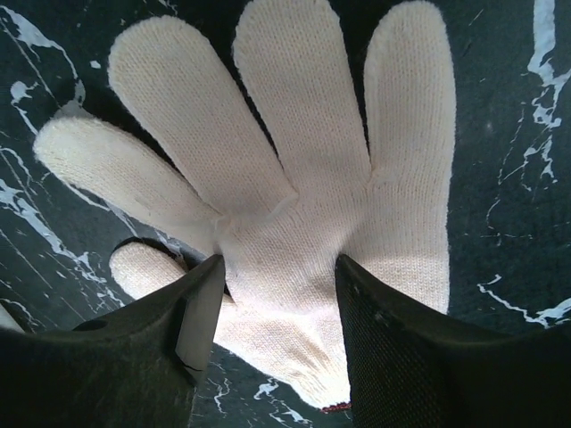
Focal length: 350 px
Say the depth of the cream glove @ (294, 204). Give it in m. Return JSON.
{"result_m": 0.13}
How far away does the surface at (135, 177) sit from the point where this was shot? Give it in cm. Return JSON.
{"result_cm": 12}
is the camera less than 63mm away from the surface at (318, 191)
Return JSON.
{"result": false}
